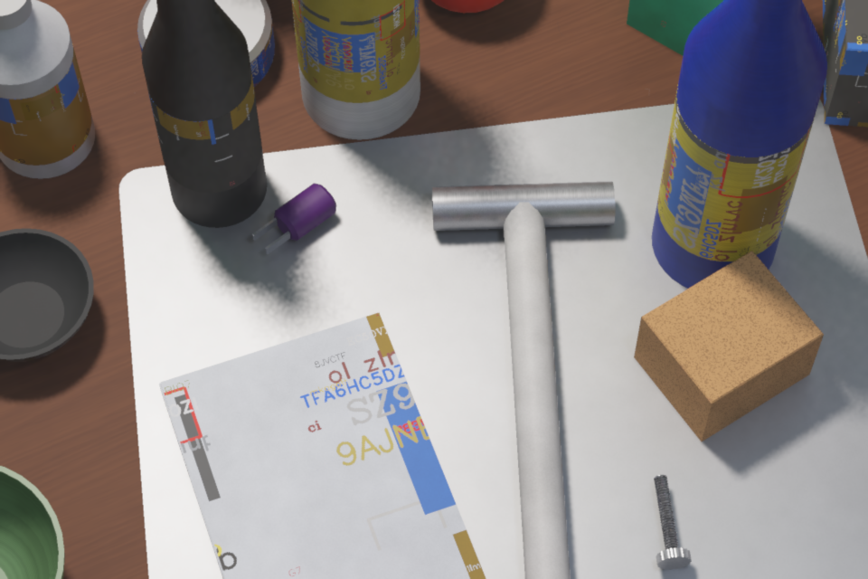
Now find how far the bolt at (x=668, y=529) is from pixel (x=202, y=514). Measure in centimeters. around 26.2 cm
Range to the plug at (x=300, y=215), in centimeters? around 120.2 cm
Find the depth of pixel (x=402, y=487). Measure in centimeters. around 112.2 cm
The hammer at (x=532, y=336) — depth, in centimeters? around 115.4 cm
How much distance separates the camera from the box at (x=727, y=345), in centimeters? around 112.1 cm
